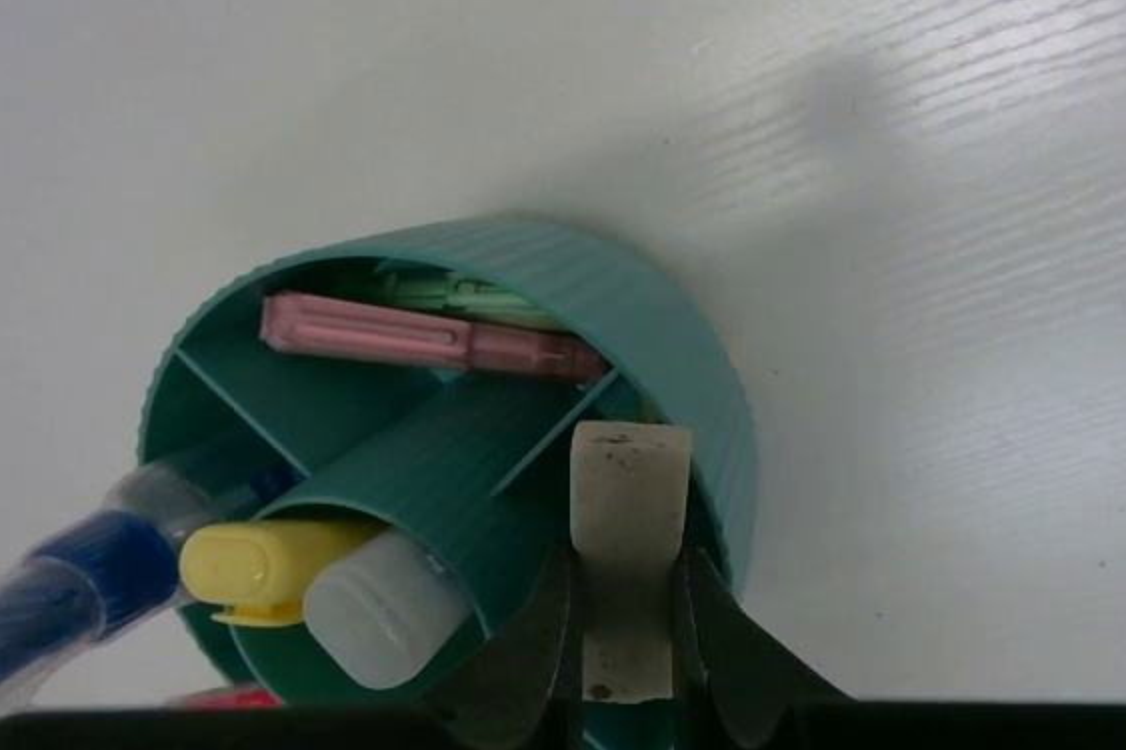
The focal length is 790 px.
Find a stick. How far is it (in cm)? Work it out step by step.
Pixel: (425, 337)
Endpoints: (430, 367), (436, 317)
Size in the image = √((436 - 430)² + (367 - 317)²) = 50 px
True size ≈ 1.2 cm
Depth = focal length · true size / size in the image = 790 · 1.2 / 50 = 19.0 cm
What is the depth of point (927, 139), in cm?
20.8
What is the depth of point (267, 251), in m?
0.27
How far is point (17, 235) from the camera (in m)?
0.29
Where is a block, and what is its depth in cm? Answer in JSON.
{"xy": [633, 533], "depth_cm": 13.2}
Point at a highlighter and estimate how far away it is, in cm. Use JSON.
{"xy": [255, 563], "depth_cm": 13.4}
